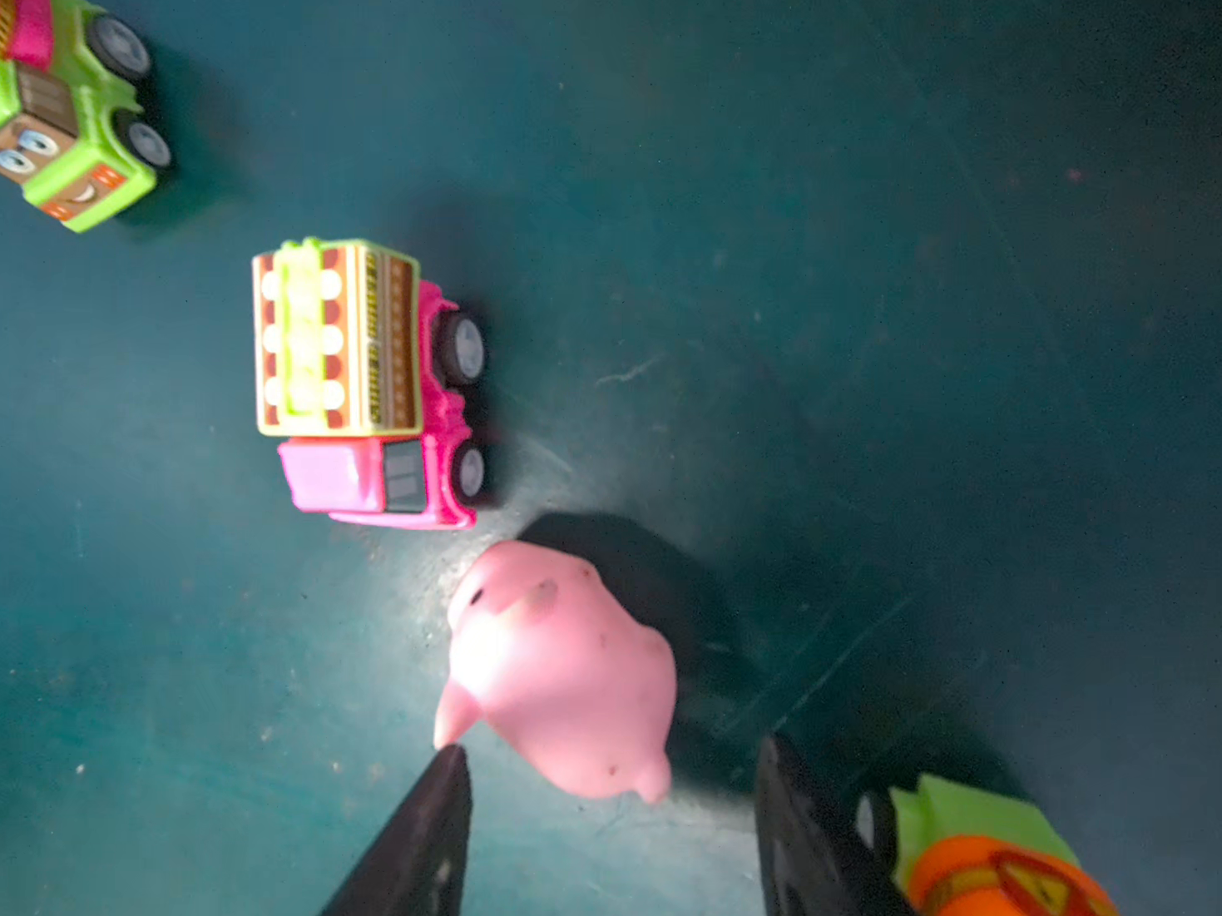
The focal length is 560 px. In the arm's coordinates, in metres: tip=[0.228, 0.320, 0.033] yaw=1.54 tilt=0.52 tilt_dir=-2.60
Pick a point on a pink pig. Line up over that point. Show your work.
Pink pig: pixel (564, 670)
Going straight down, the gripper lands at: (593, 770)
Gap right in the image ≈ -0.003 m
Gap up in the image ≈ 0.018 m
Image right, in the arm's axes = (cos(yaw), sin(yaw)) = (cos(1.54), sin(1.54)) = (0.031, 1.000)
Image up, in the arm's axes = (-sin(yaw), cos(yaw)) = (-1.000, 0.031)
Move = gap right · image right + gap up · image up = -0.003 · (0.031, 1.000) + 0.018 · (-1.000, 0.031) = (-0.018, -0.002) m
Target = tip + move = (0.228, 0.320) + (-0.018, -0.002) = (0.210, 0.318) m
Length of the move = √((-0.018)² + (-0.002)²) = 0.018 m
Lined up before moving (within 0.02 m)? 0.018 < 0.02, so yes
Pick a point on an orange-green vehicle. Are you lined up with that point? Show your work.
Orange-green vehicle: pixel (37, 60)
Going straight down, the gripper lands at: (593, 770)
Gap right in the image ≈ -0.121 m
Gap up in the image ≈ 0.127 m
Image right, in the arm's axes = (cos(yaw), sin(yaw)) = (cos(1.54), sin(1.54)) = (0.031, 1.000)
Image up, in the arm's axes = (-sin(yaw), cos(yaw)) = (-1.000, 0.031)
Move = gap right · image right + gap up · image up = -0.121 · (0.031, 1.000) + 0.127 · (-1.000, 0.031) = (-0.131, -0.117) m
Target = tip + move = (0.228, 0.320) + (-0.131, -0.117) = (0.097, 0.203) m
Length of the move = √((-0.131)² + (-0.117)²) = 0.176 m
Lined up (within 0.02 m)? 0.176 ≥ 0.02, so no
